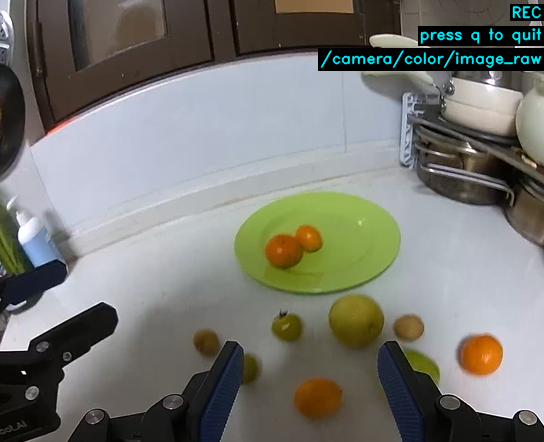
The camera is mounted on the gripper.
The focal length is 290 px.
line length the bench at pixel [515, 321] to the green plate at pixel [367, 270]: 19.1 cm.
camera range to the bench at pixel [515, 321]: 21.5 cm.
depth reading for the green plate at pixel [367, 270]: 30.7 cm.
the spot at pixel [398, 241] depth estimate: 33.5 cm.
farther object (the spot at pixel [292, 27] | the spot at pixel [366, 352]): The spot at pixel [292, 27].
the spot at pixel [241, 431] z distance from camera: 19.0 cm.
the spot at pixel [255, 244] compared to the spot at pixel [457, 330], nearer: The spot at pixel [457, 330].
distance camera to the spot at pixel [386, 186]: 51.3 cm.
